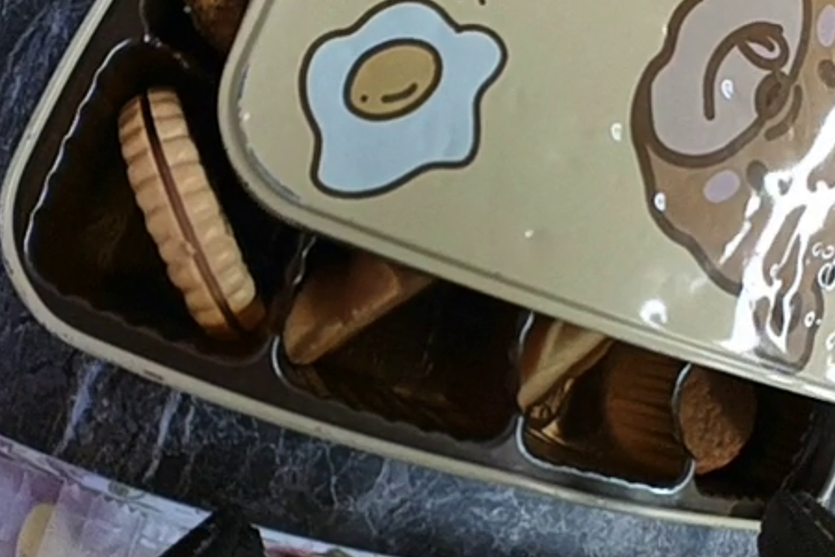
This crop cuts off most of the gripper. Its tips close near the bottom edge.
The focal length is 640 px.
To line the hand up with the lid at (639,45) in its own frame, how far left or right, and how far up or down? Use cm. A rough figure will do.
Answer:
2 centimeters to the right, 7 centimeters up
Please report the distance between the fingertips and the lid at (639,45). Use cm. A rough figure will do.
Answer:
9 centimeters
